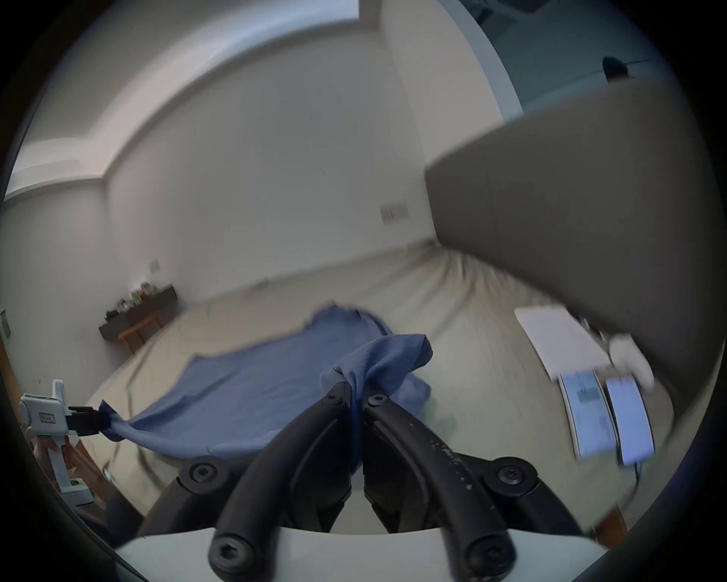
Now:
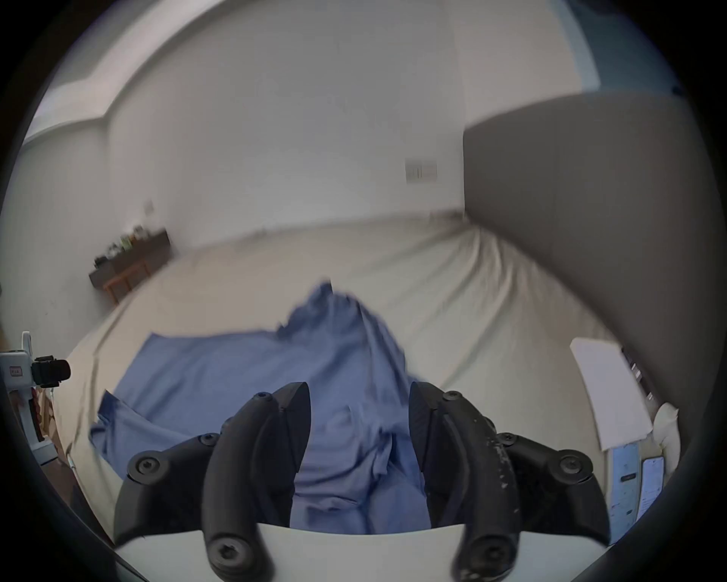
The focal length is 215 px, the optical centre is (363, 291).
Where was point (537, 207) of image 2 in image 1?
[484, 222]
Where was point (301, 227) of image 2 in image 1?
[299, 273]
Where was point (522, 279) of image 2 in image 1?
[479, 279]
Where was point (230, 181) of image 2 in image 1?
[231, 238]
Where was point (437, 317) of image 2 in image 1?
[412, 317]
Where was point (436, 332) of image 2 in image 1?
[412, 326]
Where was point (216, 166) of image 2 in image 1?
[217, 225]
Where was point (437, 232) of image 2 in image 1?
[414, 257]
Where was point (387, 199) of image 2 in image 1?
[369, 239]
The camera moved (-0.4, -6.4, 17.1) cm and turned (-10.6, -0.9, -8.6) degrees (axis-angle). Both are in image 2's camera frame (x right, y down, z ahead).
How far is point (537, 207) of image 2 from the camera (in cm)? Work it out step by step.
Same point in image 1: (484, 222)
Lens distortion: too large to triangulate
Depth ≈ 46.7 cm
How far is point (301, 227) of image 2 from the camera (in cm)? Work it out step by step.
Same point in image 1: (299, 273)
Lens distortion: small
With the camera's turn undone = (299, 273) rotated by (10.6, 0.9, 8.6) degrees = (307, 223)
Shift in x = 307 - 301 = 6 px, too small to triangulate
Depth ≈ 112.9 cm
